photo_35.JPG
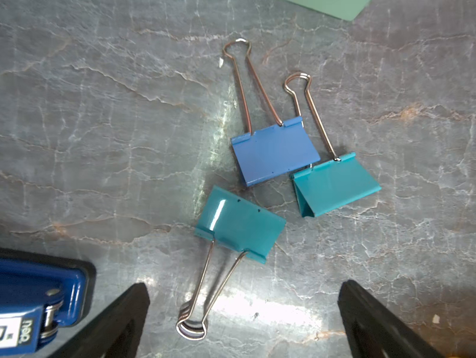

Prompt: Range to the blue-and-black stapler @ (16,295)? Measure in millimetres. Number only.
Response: 107

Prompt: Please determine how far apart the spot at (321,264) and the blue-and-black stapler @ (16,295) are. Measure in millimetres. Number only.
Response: 184

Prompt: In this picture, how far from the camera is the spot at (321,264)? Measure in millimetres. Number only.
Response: 153

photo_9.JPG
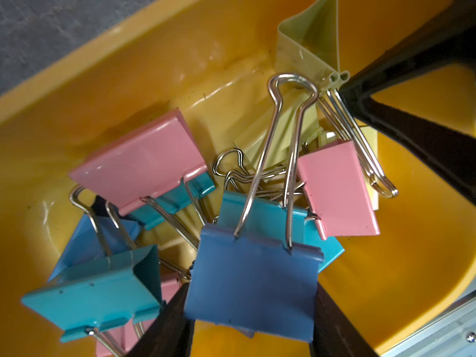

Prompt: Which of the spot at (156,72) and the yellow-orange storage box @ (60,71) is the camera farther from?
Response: spot at (156,72)

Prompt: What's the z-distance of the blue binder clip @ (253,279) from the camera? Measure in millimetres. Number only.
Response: 79

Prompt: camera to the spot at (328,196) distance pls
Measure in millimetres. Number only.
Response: 111

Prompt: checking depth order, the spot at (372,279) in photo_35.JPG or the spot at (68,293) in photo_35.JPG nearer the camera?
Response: spot at (68,293) in photo_35.JPG

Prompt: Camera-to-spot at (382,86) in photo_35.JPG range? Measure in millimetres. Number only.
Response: 157

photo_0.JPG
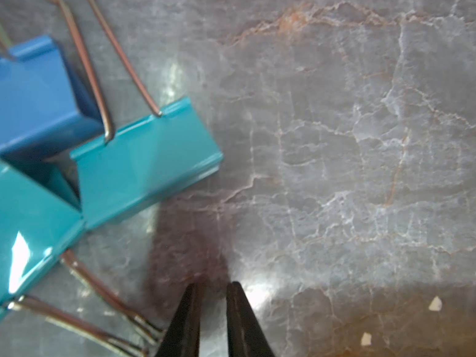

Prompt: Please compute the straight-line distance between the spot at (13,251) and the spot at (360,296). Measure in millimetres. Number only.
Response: 157

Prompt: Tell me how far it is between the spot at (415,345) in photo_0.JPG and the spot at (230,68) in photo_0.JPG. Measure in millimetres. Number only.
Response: 179

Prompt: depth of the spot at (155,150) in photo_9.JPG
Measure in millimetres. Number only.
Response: 91

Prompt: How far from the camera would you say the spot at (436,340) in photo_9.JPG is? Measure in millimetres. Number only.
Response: 175

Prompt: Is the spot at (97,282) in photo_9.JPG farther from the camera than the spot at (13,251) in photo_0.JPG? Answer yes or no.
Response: Yes.

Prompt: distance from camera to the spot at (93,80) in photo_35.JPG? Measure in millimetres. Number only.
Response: 136

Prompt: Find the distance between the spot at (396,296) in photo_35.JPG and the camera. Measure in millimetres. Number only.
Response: 160

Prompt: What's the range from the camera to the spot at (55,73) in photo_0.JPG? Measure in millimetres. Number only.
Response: 61

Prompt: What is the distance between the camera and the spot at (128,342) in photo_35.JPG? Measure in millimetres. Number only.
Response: 84

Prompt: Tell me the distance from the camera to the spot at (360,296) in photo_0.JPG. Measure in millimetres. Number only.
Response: 122

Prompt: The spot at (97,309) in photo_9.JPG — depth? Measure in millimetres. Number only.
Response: 99

